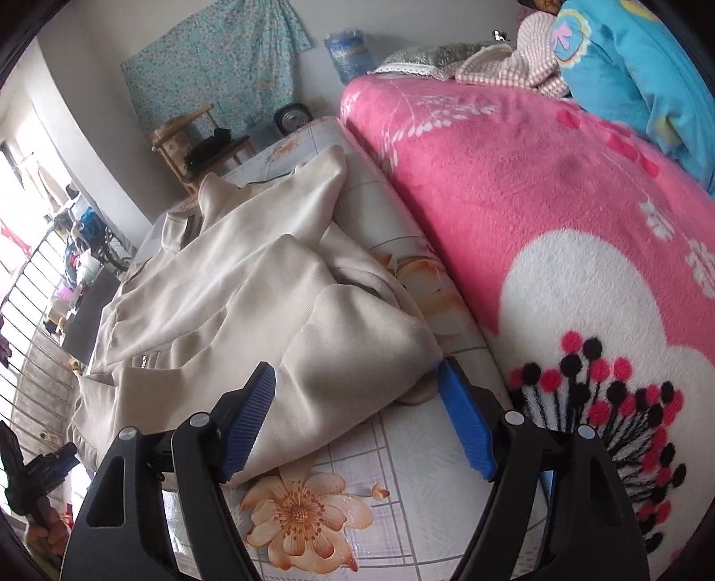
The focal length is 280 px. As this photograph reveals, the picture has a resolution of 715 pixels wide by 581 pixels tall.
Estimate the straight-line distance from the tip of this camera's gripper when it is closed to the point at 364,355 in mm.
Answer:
14

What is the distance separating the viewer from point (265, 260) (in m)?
0.194

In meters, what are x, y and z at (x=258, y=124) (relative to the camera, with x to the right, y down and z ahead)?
(-0.673, -1.194, 1.569)

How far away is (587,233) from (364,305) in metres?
0.138

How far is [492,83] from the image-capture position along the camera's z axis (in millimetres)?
336

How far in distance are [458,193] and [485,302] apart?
9.1 centimetres

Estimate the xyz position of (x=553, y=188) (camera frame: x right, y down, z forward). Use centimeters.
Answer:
(13.7, -7.4, 14.2)

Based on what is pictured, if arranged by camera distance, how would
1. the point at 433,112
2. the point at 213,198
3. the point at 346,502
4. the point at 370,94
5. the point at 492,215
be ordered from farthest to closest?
the point at 370,94 > the point at 213,198 > the point at 433,112 > the point at 492,215 > the point at 346,502

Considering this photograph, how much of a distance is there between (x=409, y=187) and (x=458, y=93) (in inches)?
9.86

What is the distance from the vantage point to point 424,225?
220 mm

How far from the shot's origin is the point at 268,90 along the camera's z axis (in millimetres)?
1437

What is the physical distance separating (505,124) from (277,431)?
0.342 m

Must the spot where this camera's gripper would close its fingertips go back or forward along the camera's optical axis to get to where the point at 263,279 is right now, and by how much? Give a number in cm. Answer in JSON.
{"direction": "forward", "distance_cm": 6.2}

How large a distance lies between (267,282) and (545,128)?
0.325 m

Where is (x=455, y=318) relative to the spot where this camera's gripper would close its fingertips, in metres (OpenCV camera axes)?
(0.055, -0.024, 0.017)

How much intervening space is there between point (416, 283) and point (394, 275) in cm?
1.6

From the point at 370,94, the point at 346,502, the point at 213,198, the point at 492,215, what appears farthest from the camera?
the point at 370,94

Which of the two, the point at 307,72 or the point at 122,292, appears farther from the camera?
the point at 307,72

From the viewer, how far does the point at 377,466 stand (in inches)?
4.42

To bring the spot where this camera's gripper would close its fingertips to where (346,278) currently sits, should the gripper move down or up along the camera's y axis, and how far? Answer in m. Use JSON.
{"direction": "up", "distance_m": 0.047}

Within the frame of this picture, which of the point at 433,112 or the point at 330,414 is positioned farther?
the point at 433,112

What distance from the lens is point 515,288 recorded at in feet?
0.422

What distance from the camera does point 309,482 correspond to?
0.126 metres

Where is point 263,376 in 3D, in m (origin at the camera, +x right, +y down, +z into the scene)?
(-0.037, 0.033, 0.105)

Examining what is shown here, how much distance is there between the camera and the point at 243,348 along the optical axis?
17.8cm

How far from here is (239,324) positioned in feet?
0.617
